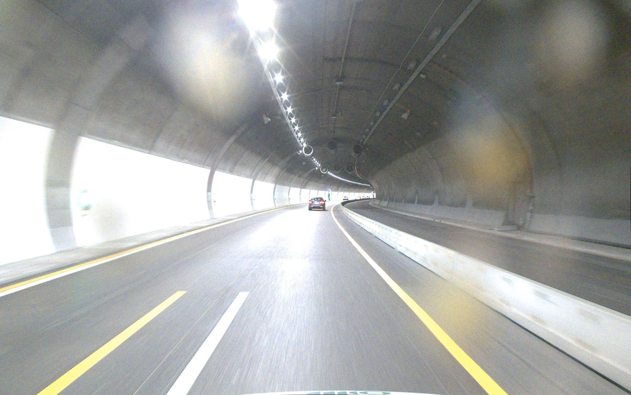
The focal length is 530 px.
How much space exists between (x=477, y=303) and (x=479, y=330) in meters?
1.59

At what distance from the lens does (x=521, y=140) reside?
79.4 ft

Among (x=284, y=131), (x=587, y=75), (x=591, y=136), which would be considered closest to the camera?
(x=587, y=75)

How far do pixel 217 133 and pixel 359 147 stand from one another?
123 feet

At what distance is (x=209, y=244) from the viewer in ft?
54.7

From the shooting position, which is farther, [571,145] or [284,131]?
[284,131]

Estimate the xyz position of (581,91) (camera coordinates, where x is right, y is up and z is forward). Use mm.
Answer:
(8626, 3245, 17545)

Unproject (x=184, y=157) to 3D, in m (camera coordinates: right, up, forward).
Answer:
(-6.78, 1.73, 26.52)

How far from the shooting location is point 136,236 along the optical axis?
62.6 ft

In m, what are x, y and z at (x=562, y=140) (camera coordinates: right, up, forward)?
(9.43, 2.01, 20.68)

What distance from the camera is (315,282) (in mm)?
9523

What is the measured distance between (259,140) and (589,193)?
28.1 meters

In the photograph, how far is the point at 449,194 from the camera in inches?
1572

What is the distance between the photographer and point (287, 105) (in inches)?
1436

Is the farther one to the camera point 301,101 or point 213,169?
point 301,101

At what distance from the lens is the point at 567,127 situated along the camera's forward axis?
19.9 m

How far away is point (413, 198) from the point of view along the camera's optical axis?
56274mm

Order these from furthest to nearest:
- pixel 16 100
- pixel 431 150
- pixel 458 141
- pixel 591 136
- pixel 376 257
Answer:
pixel 431 150 > pixel 458 141 > pixel 591 136 > pixel 376 257 > pixel 16 100

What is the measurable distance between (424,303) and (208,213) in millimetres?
26922

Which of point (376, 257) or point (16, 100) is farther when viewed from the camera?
point (376, 257)

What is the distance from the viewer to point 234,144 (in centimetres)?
3583

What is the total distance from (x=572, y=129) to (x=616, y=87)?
12.4 feet

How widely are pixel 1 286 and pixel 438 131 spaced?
29742 mm
